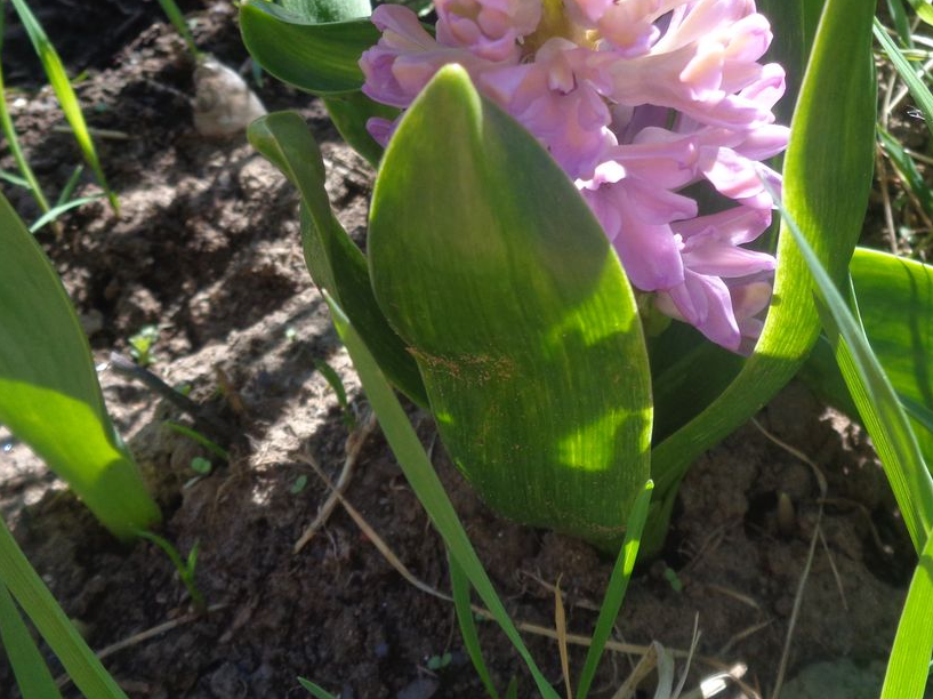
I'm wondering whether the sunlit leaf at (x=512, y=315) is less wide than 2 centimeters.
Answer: No
